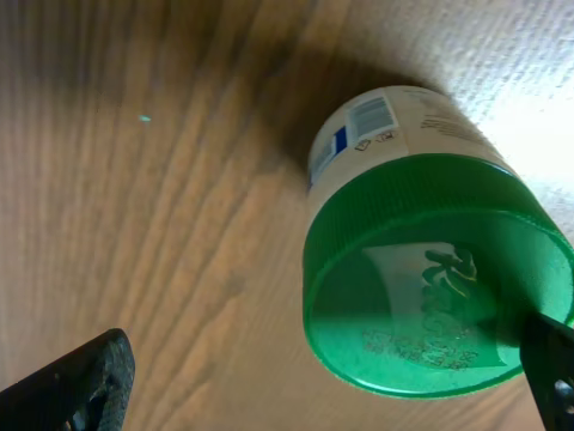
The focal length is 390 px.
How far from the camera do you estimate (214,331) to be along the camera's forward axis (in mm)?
237

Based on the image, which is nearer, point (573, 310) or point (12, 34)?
point (573, 310)

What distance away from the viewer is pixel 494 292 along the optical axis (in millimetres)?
87

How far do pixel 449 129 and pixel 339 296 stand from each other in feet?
0.20

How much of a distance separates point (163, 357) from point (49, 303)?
7.6cm

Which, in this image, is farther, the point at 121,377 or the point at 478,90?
the point at 478,90

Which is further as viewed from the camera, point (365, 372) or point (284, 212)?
point (284, 212)

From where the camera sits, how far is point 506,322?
0.297 feet

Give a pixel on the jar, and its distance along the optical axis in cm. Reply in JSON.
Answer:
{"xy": [432, 275], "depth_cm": 8.8}

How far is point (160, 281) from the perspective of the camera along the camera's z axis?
222 mm

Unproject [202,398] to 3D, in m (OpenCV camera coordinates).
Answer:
(-0.059, 0.128, 0.278)

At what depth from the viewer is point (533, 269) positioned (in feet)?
0.28

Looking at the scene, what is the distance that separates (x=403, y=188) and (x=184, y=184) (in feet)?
0.40

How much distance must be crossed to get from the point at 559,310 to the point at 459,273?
2.8 centimetres

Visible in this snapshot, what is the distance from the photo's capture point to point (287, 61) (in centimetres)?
14.7

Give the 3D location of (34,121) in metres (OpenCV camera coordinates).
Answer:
(-0.111, -0.042, 0.180)

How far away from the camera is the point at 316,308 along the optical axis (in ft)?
0.31

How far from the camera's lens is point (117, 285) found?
0.23 m
